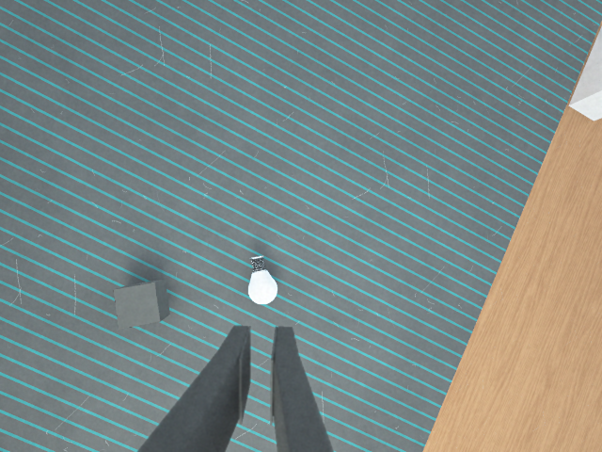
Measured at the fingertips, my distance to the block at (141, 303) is 20 centimeters.
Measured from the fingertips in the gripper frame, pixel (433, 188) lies 15 centimeters to the right, 3 centimeters up and 25 centimeters forward.
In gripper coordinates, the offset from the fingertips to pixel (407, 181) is 13 centimeters to the right, 4 centimeters up and 25 centimeters forward.
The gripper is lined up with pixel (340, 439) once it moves 5 centimeters to the right and 20 centimeters down.
